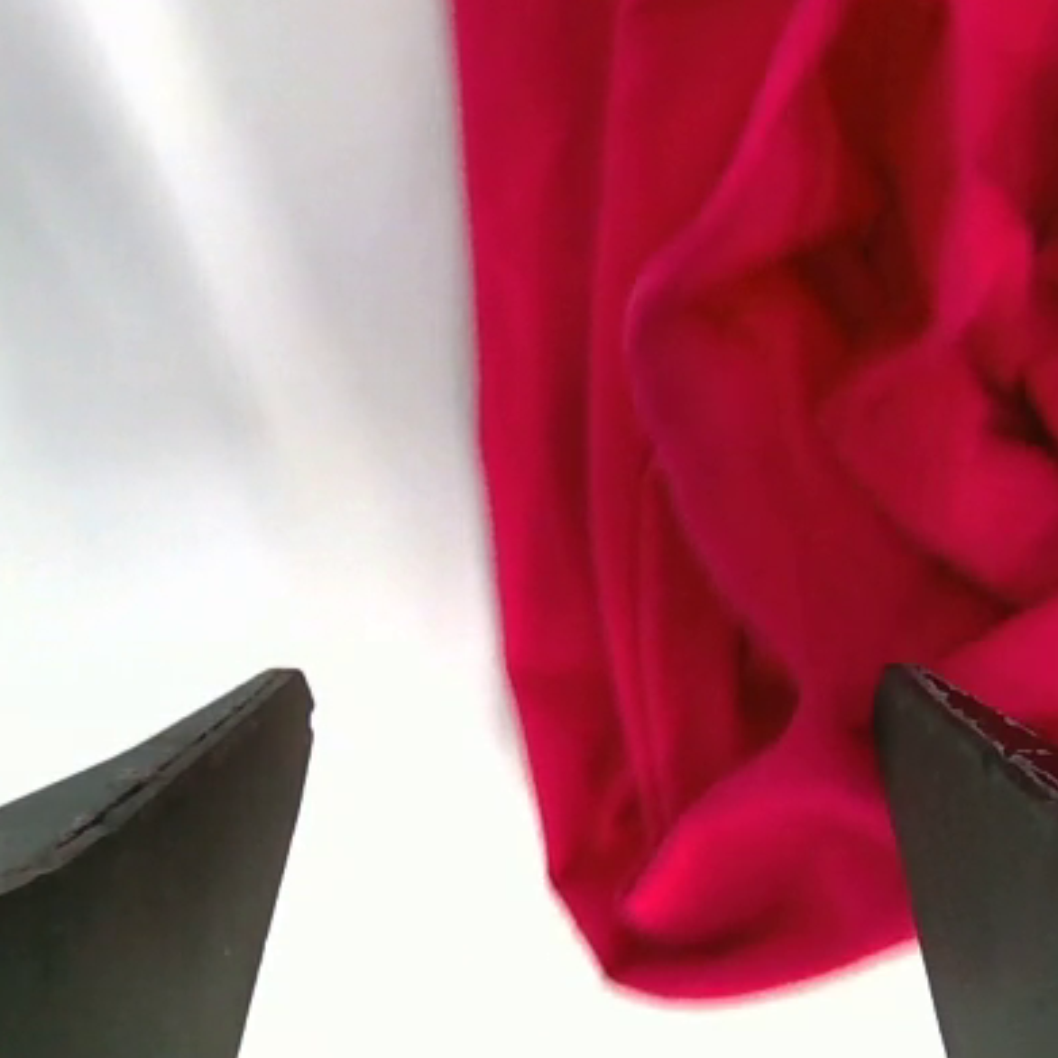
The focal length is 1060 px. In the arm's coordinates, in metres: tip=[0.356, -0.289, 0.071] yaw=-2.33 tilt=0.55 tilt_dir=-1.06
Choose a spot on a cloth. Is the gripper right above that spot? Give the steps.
Cloth: at (961, 277)
Where the gripper would land: (543, 564)
Gap right in the picture ≈ 0.058 m
Gap up in the picture ≈ 0.054 m
Picture right, in the arm's axes = (cos(yaw), sin(yaw)) = (cos(-2.33), sin(-2.33)) = (-0.688, -0.725)
Picture up, in the arm's axes = (-sin(yaw), cos(yaw)) = (0.725, -0.688)
Move = gap right × picture right + gap up × picture up = 0.058 × (-0.688, -0.725) + 0.054 × (0.725, -0.688) = (-0.001, -0.079) m
New position = tip + move = (0.356, -0.289) + (-0.001, -0.079) = (0.355, -0.368) m
Distance to move = √((-0.001)² + (-0.079)²) = 0.079 m
Lined up (within 0.02 m)? 0.079 ≥ 0.02, so no
